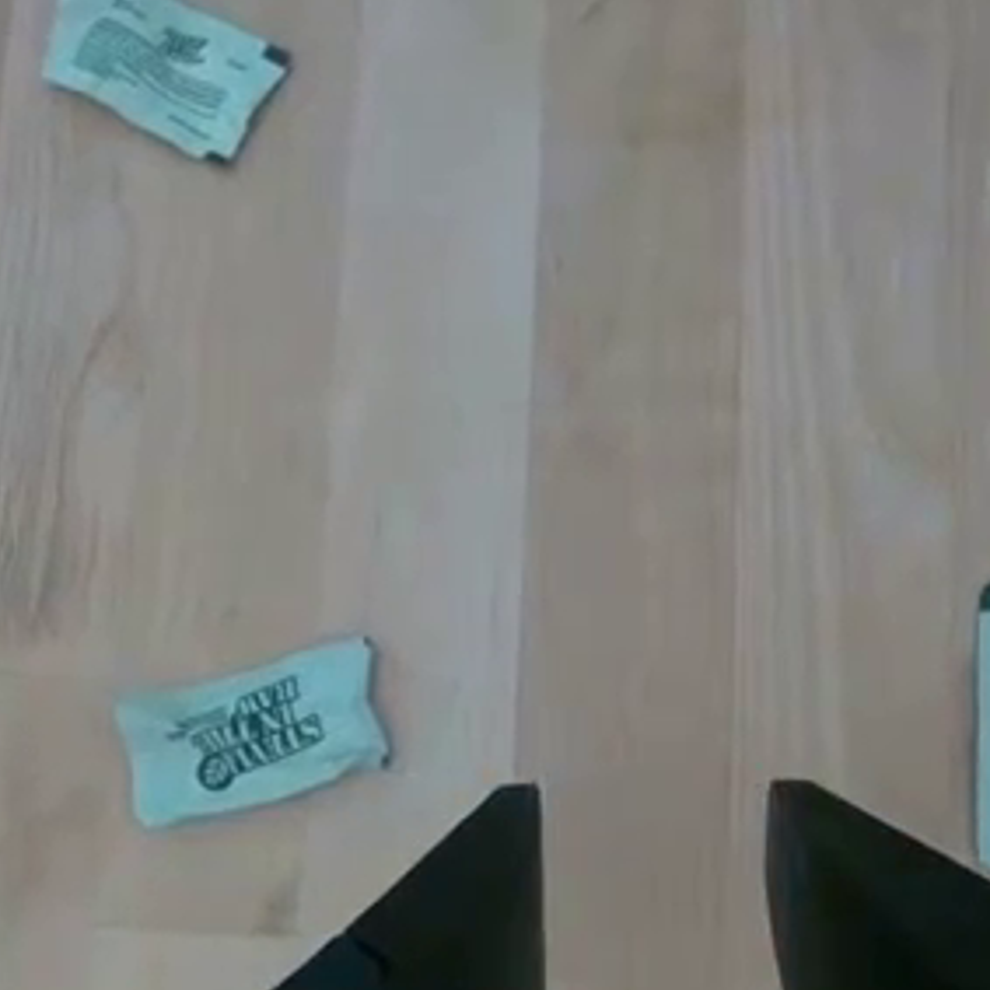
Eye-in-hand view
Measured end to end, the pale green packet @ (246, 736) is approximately 5.6 cm.
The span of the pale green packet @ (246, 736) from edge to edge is 3.0 cm.
